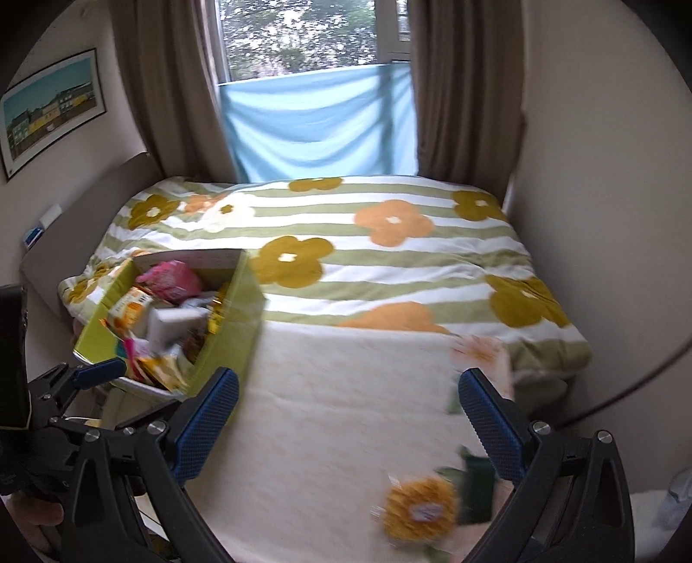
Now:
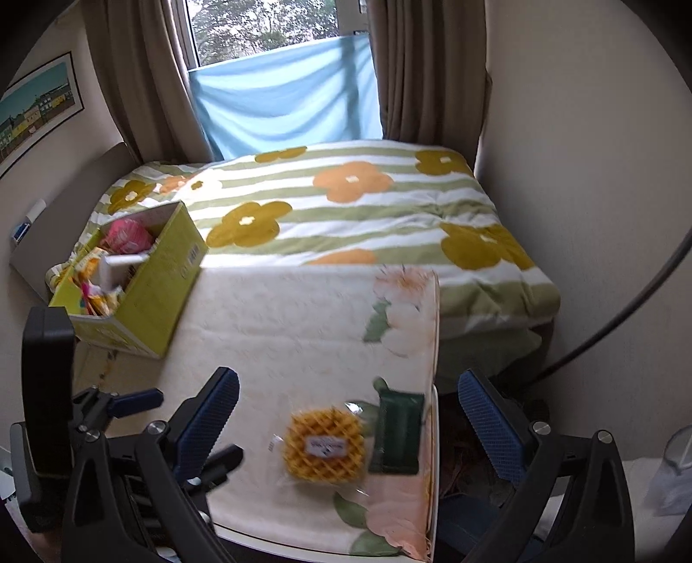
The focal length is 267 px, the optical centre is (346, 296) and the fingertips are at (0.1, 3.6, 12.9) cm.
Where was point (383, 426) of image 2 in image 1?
[471, 488]
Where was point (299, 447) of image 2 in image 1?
[402, 515]
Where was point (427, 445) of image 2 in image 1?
[500, 498]
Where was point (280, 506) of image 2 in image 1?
out of view
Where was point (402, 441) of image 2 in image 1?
[484, 498]
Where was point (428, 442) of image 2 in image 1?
[501, 495]
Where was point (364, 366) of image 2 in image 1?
[450, 437]
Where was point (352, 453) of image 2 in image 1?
[447, 513]
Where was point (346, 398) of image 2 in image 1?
[436, 466]
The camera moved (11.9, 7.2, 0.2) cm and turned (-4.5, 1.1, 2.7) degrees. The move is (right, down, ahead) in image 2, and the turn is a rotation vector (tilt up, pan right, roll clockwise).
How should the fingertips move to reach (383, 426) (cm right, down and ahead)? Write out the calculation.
In image 1: (471, 488)
Lens distortion: too large to triangulate
Estimated depth ≈ 26.2 cm
Right of the camera ≈ 4.0 cm
Down from the camera ≈ 14.0 cm
From the fingertips = (right, down, depth) − fingertips = (4.0, 14.0, 26.2) − (0.1, 3.6, 12.9) = (3.9, 10.4, 13.3) cm
If I closed now, would that point be between the fingertips? no
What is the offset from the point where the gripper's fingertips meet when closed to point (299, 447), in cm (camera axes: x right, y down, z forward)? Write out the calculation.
In image 1: (402, 515)
Lens distortion: too large to triangulate
Estimated depth ≈ 23.8 cm
Right of the camera ≈ -4.8 cm
Down from the camera ≈ 15.3 cm
From the fingertips = (right, down, depth) − fingertips = (-4.8, 15.3, 23.8) − (0.1, 3.6, 12.9) = (-4.9, 11.7, 10.9) cm
If I closed now, would that point be between the fingertips? no
